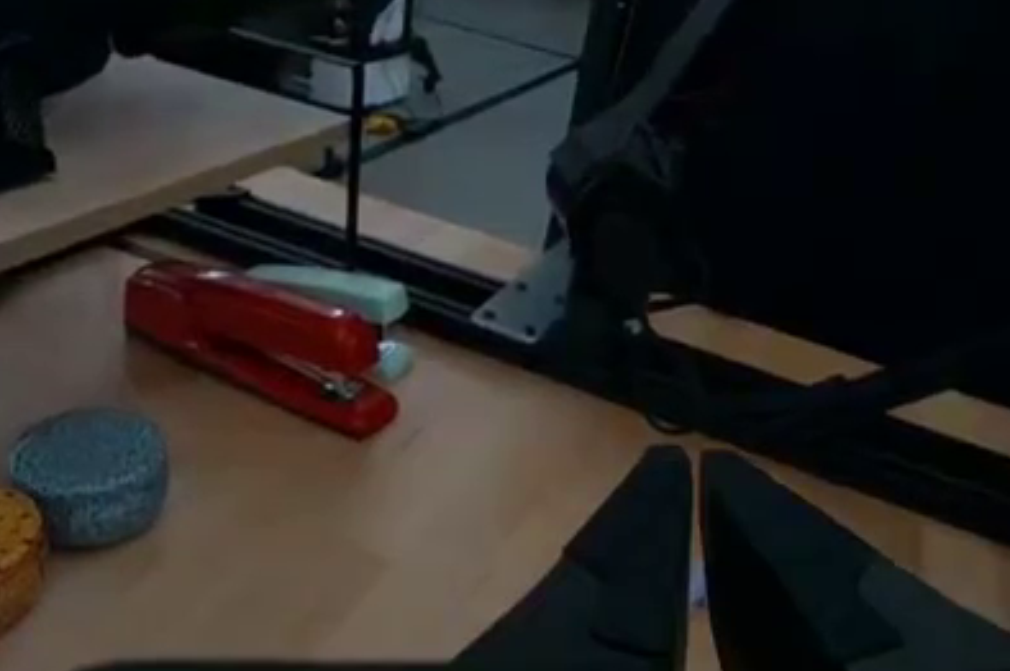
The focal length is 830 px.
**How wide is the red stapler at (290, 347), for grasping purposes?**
That'd be about 62 millimetres.

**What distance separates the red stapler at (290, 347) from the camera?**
It's roughly 480 millimetres from the lens.

